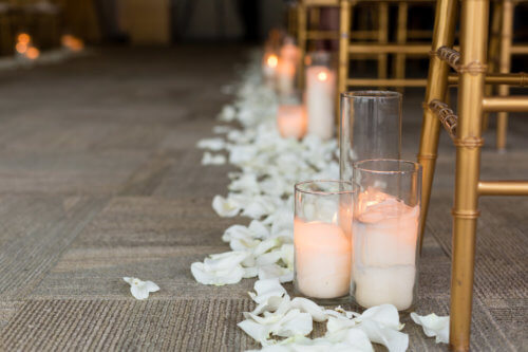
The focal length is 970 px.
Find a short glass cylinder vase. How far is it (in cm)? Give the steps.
Location: (385, 233)
Edges: (383, 303), (388, 160)
Size in the image = √((388 − 383)² + (303 − 160)²) = 143 px
Actual size ≈ 18.8 cm
Distance = focal length × actual size / size in the image = 970 × 18.8 / 143 = 127.5 cm
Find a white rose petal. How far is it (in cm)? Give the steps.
Location: (220, 269)
Edges: (192, 274), (247, 255)
Size in the image = √((247 − 192)² + (274 − 255)²) = 58 px
Actual size ≈ 8.6 cm
Distance = focal length × actual size / size in the image = 970 × 8.6 / 58 = 143.8 cm
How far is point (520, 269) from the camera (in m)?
1.462
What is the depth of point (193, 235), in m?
1.640
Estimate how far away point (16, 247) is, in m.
1.588
